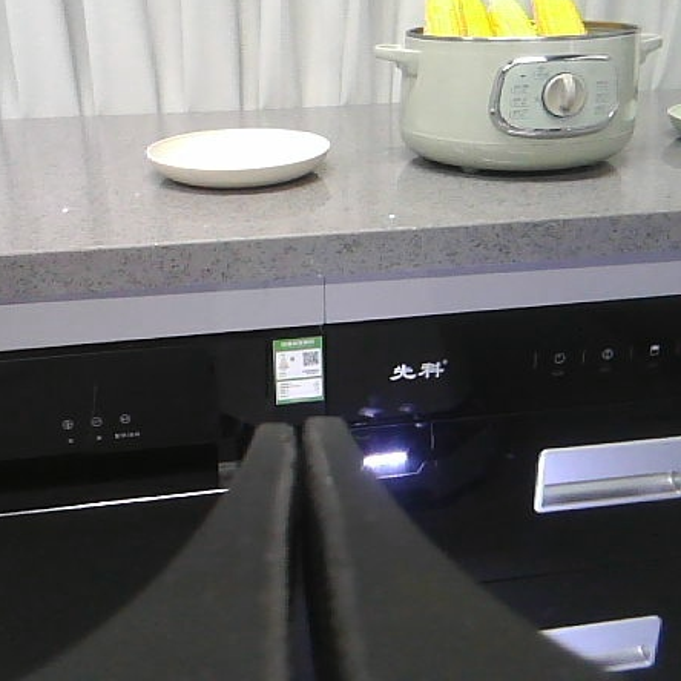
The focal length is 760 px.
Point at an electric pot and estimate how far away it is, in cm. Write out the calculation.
Pixel: (490, 101)
Endpoints: (402, 101), (635, 93)
Apparent span = sqrt((635 - 402)^2 + (101 - 93)^2) = 233 px
True span ≈ 22.9 cm
Distance = focal length * true span / apparent span = 760 * 22.9 / 233 = 74.7 cm
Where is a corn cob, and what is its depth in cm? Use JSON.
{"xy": [473, 17], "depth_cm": 84.9}
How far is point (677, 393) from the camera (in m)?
0.751
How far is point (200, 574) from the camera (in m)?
0.076
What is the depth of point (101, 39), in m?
1.152
